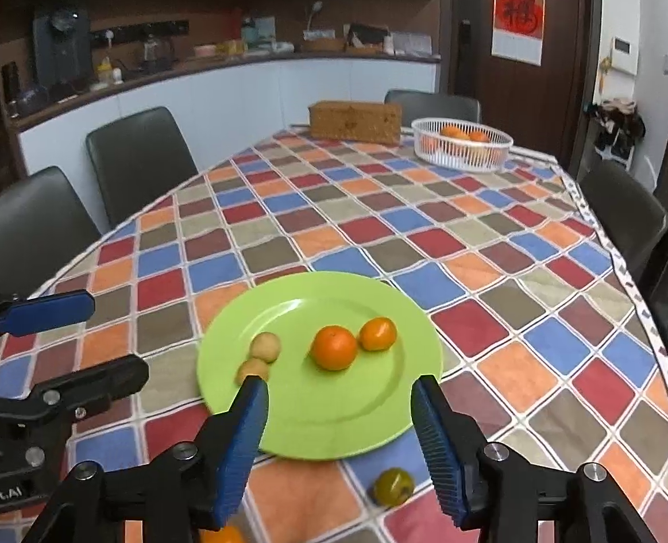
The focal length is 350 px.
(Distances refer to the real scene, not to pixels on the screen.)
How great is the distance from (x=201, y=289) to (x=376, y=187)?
386 millimetres

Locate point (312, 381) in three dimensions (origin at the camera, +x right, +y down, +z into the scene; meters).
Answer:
(-0.019, 0.095, 0.295)

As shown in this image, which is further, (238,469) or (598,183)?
(598,183)

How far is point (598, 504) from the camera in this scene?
0.165 feet

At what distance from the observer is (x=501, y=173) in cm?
76.0

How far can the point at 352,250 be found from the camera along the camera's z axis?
470 mm

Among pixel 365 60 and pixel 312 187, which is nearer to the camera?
pixel 312 187

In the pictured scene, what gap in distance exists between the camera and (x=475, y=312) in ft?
1.209

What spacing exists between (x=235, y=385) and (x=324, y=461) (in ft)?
0.323

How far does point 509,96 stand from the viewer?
1887 mm

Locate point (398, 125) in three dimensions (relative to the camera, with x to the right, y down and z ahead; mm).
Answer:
(174, -396, 892)

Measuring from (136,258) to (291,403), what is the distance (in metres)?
0.353

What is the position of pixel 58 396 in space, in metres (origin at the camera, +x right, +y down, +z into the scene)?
(-0.099, 0.043, 0.093)

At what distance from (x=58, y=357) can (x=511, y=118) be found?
2479 mm

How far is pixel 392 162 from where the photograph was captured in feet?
2.569

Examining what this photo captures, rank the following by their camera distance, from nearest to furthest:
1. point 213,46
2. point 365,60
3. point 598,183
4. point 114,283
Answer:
point 114,283, point 598,183, point 213,46, point 365,60

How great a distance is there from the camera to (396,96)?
1.180 m

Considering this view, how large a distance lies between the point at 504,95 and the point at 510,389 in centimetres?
224.9

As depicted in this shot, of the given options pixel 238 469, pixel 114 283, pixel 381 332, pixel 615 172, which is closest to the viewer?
pixel 238 469

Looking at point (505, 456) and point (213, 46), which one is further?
point (213, 46)

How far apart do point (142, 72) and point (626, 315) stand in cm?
187.5

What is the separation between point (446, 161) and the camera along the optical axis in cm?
78.0

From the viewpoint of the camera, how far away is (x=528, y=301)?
38.1 centimetres
